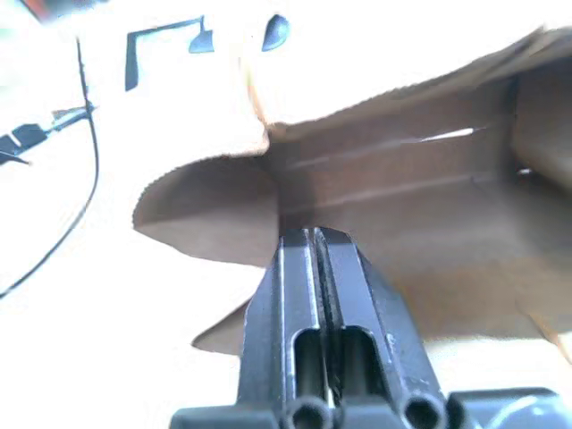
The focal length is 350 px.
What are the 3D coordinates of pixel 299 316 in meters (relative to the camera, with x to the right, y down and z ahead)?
(0.003, 0.018, 0.064)

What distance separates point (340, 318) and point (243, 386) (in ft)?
0.066

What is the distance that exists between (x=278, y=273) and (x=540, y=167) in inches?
5.51

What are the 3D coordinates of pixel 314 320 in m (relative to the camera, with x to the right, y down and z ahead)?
(0.006, 0.019, 0.063)

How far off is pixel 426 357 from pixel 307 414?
0.023 m

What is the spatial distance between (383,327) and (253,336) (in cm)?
2.3

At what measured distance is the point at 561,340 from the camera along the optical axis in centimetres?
13.6

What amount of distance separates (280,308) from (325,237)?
0.024 metres

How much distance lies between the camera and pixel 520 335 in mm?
139

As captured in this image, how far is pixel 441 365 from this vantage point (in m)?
0.139

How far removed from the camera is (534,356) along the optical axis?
13.5 cm

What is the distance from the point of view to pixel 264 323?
6.5 cm

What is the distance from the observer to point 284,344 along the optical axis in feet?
0.195

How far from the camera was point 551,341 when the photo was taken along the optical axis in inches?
5.37

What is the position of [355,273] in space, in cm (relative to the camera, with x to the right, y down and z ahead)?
(1.5, 1.2, 7.2)

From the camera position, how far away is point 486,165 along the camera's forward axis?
0.540 feet

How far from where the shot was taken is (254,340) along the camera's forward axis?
0.063 metres
